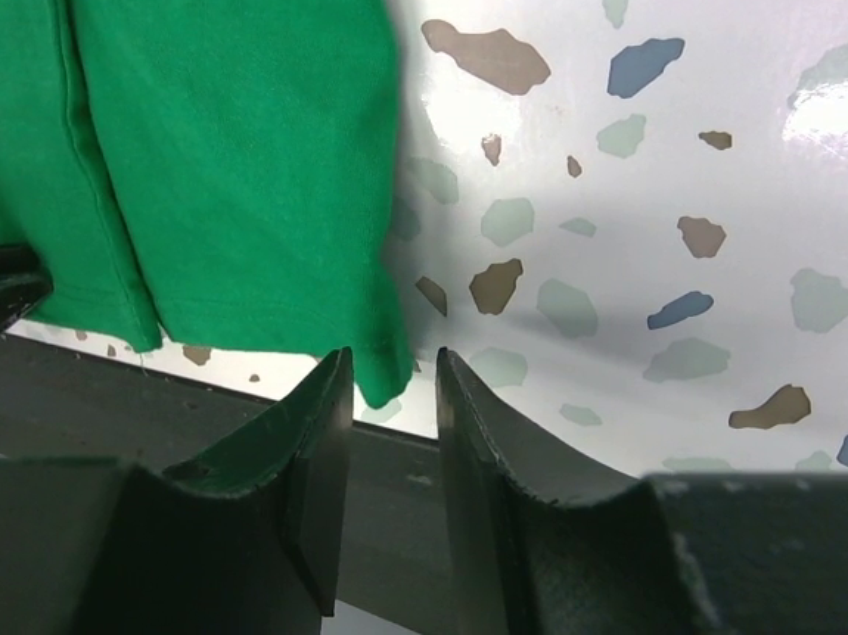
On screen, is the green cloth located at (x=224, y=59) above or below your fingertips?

In the 2D image, the green cloth located at (x=224, y=59) is above the fingertips.

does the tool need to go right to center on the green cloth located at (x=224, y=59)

No

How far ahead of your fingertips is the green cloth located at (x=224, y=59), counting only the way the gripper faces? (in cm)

6 cm from the fingertips.

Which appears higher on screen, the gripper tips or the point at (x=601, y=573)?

The gripper tips are higher in the picture.

